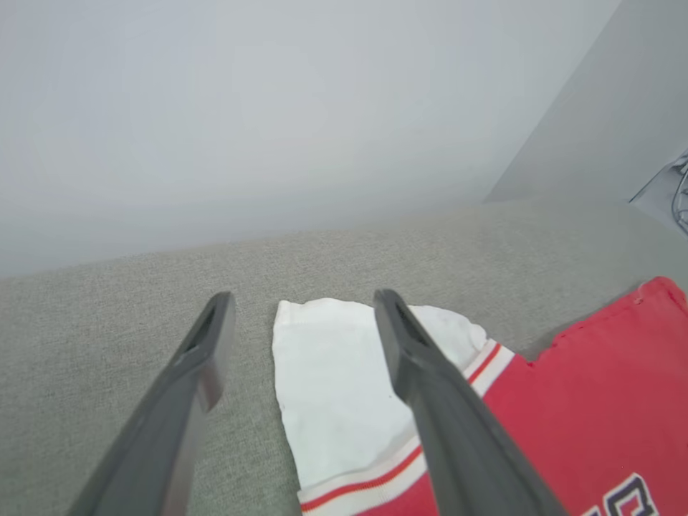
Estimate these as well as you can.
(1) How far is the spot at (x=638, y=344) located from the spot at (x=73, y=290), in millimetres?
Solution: It comes to 503 mm.
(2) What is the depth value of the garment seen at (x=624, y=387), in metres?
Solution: Somewhere near 0.314 m.
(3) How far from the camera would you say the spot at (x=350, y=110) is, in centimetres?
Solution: 43.3 cm from the camera.
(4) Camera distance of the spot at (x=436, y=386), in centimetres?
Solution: Close to 7.3 cm.
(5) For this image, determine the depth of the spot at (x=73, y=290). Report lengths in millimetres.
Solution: The depth is 249 mm.
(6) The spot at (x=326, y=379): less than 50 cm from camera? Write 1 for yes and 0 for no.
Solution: 1
